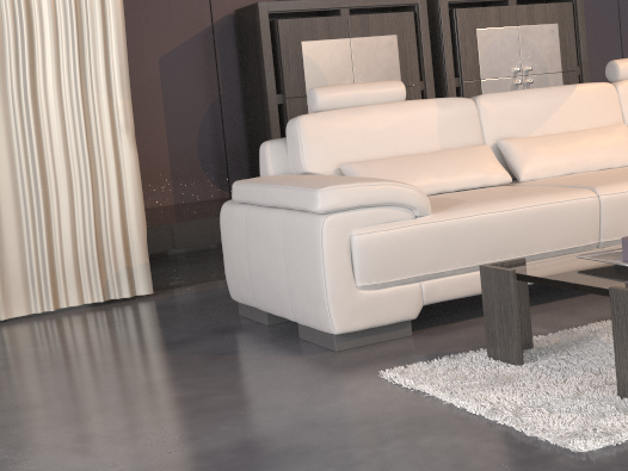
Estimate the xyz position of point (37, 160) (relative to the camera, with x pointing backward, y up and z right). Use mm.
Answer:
(-4509, 322, -1179)

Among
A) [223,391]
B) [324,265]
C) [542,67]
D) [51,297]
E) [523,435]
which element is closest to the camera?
[523,435]

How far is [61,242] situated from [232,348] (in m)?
1.35

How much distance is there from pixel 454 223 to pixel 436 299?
0.26 meters

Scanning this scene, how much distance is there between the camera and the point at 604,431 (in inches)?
92.9

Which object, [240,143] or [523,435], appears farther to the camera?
[240,143]

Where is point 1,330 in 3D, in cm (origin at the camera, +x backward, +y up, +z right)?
(-433, -38, -127)

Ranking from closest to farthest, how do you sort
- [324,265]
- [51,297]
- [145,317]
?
[324,265] → [145,317] → [51,297]

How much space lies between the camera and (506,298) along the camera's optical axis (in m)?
2.94

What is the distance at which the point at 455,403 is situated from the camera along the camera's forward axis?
8.74ft

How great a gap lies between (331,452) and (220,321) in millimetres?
1694

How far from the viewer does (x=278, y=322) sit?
3915 millimetres

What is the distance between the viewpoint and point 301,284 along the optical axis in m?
3.47

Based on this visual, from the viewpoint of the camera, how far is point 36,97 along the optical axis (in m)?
4.52

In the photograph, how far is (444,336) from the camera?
11.3 feet

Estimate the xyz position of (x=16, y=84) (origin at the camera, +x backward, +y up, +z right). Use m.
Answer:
(-4.46, 0.64, -1.26)

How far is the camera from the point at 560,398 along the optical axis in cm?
261

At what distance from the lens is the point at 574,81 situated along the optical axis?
21.8 feet

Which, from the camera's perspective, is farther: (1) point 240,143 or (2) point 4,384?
(1) point 240,143

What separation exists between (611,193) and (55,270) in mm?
2360

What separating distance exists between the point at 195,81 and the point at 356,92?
2.05 m

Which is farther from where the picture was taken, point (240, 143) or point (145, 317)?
point (240, 143)

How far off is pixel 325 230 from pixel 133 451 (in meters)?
1.01
